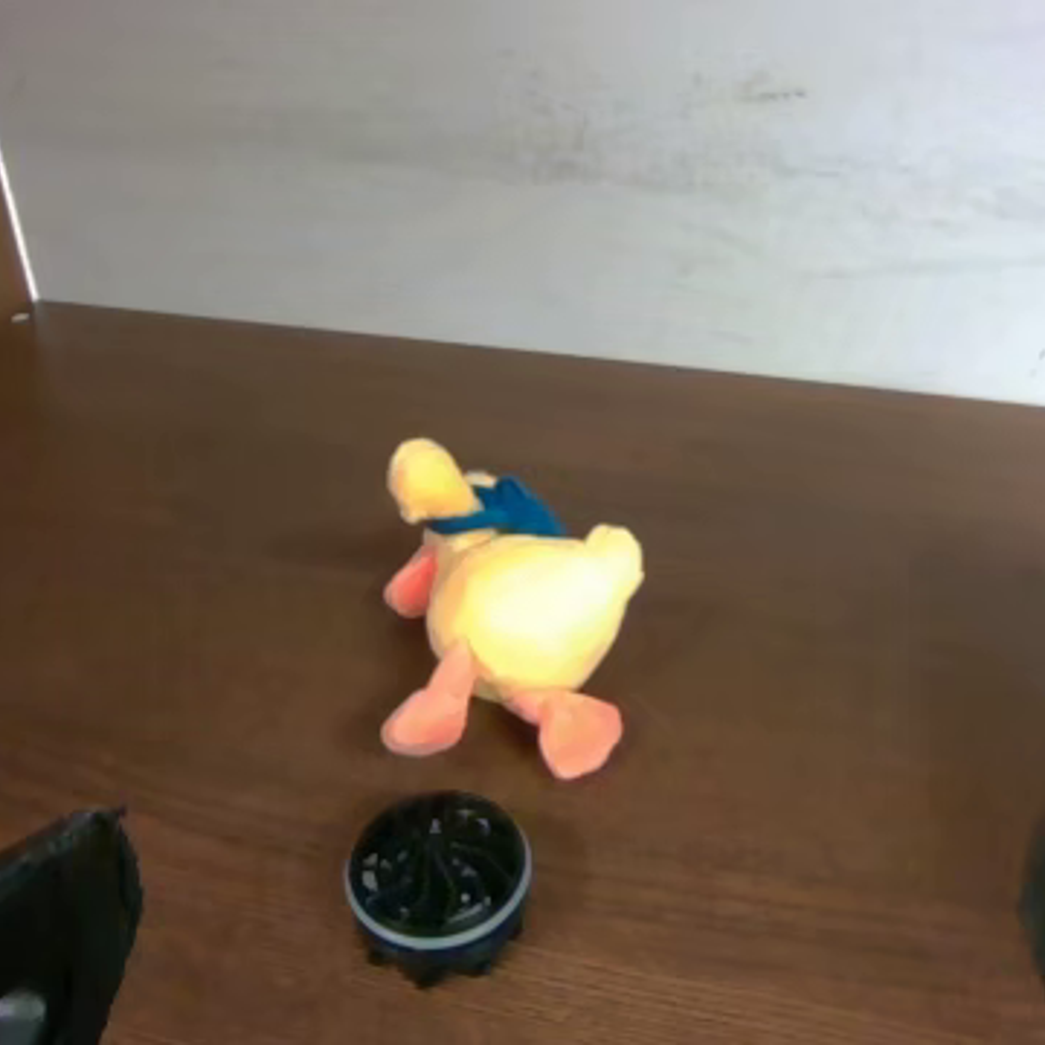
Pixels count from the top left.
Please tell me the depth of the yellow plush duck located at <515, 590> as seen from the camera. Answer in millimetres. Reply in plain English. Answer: The yellow plush duck located at <515, 590> is at a depth of 323 millimetres.
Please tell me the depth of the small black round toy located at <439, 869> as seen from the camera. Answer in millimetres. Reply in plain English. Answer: The small black round toy located at <439, 869> is at a depth of 260 millimetres.
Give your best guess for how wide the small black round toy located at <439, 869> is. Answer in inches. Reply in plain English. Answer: A grasp on the small black round toy located at <439, 869> requires a jaw opening of about 1.9 inches.
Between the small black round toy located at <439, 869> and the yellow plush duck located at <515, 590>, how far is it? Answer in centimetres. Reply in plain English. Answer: The yellow plush duck located at <515, 590> and the small black round toy located at <439, 869> are 9.7 centimetres apart.
